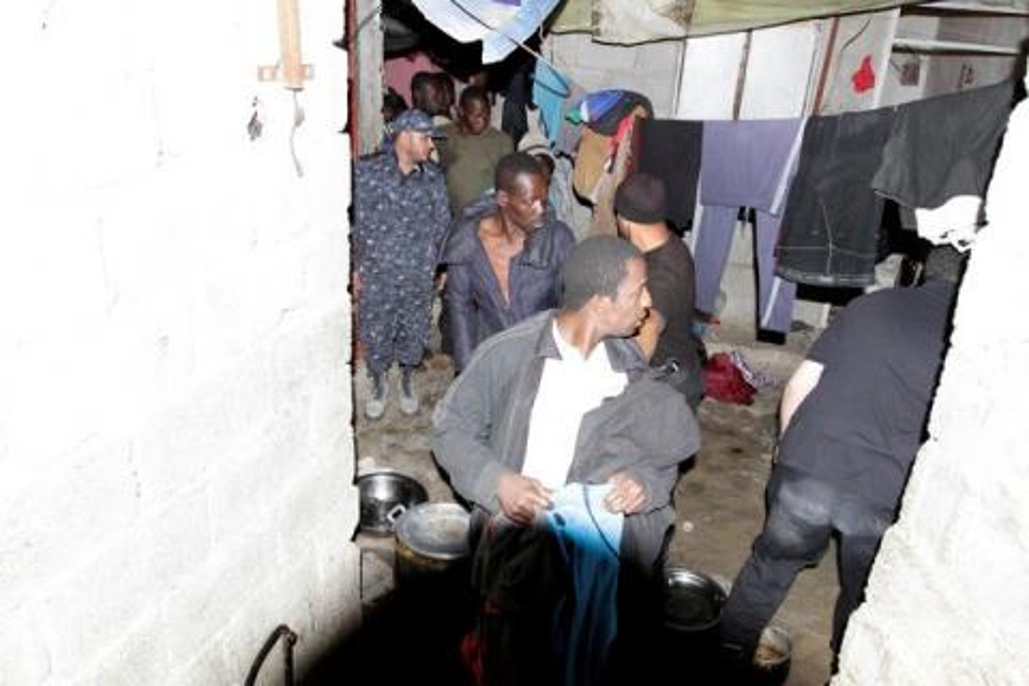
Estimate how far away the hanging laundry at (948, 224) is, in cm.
362.1
